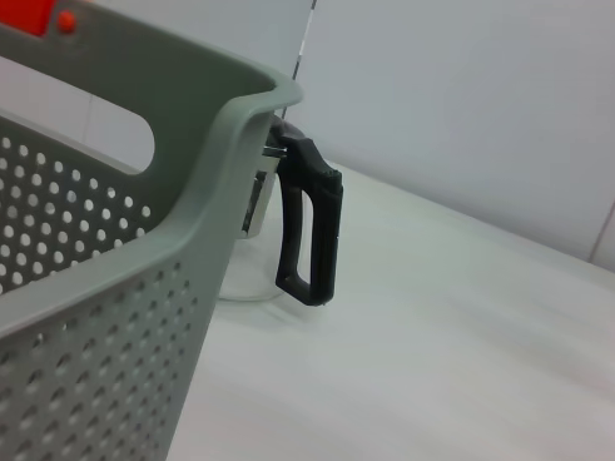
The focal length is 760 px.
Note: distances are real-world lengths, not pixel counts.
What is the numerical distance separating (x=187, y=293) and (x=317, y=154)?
0.254 metres

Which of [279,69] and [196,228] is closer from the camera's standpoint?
[196,228]

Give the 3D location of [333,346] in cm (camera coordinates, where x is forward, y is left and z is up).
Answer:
(50.0, -1.7, -7.5)

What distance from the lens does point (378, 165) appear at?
35.27 inches

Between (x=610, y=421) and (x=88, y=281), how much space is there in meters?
0.439

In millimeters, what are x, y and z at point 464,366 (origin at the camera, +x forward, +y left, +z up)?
(528, -106, -92)

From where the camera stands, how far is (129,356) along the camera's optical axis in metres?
0.224

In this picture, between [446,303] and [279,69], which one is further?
[279,69]

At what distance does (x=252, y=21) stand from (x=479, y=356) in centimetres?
41.9

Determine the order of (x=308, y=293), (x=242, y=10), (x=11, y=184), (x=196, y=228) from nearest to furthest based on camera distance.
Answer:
(x=196, y=228) < (x=11, y=184) < (x=308, y=293) < (x=242, y=10)

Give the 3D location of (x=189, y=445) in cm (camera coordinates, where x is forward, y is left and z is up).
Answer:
(37.3, 5.7, -10.4)

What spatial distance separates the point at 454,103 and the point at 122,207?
593 millimetres

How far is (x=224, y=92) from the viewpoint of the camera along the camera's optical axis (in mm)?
291

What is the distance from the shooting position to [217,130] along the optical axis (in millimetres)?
211

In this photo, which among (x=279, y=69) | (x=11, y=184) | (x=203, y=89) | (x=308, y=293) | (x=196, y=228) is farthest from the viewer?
(x=279, y=69)

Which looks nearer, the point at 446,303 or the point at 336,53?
the point at 446,303

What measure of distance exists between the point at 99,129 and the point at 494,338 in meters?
0.344

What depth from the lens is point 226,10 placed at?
2.389ft

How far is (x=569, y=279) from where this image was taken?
753 millimetres

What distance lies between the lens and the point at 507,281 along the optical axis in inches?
27.64

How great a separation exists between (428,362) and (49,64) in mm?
315

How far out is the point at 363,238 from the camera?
69.7cm

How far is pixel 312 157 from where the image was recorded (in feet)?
1.582
